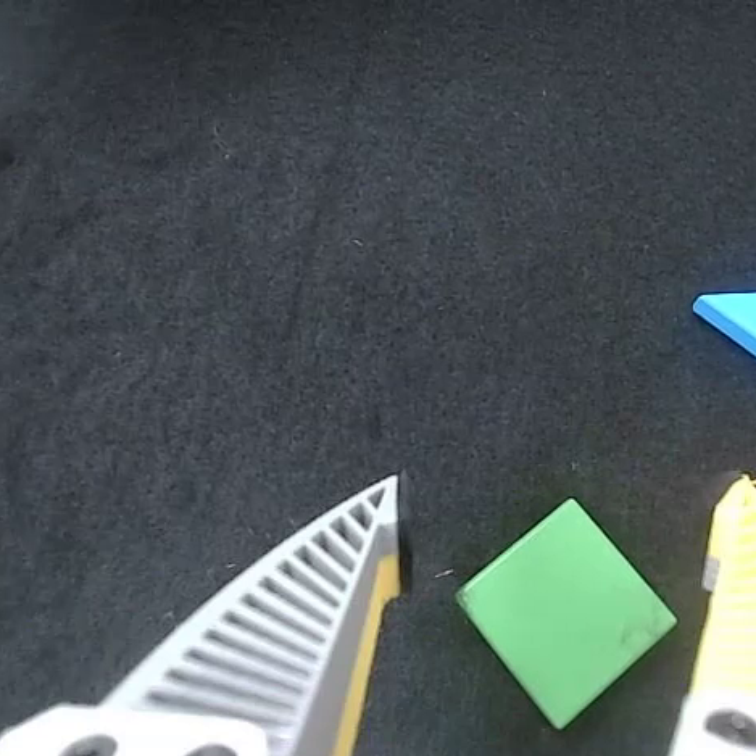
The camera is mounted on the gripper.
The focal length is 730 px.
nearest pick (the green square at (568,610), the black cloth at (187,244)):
The green square.
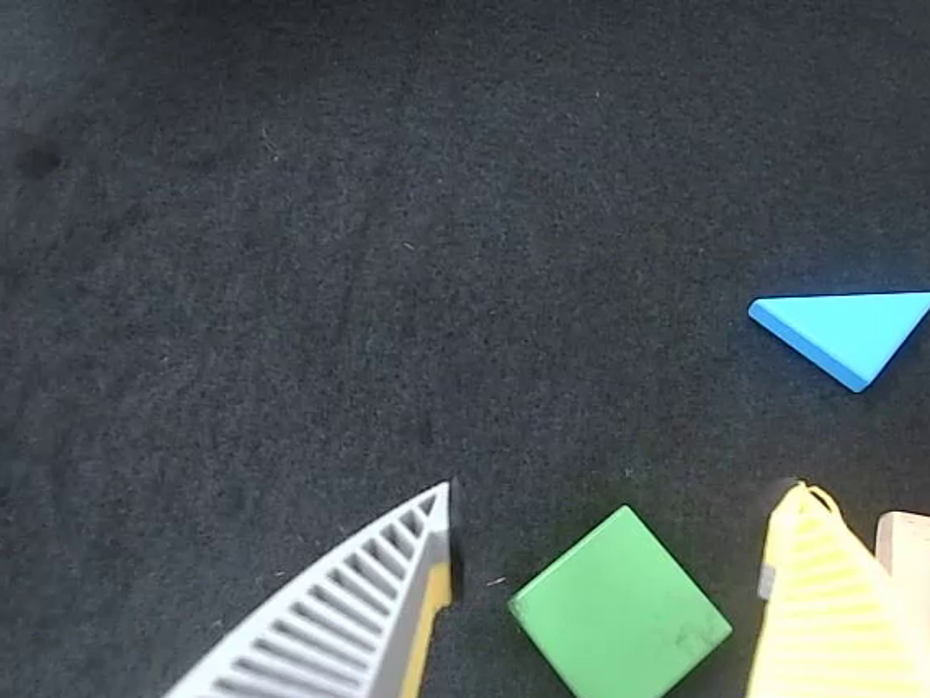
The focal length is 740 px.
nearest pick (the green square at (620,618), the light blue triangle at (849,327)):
The green square.
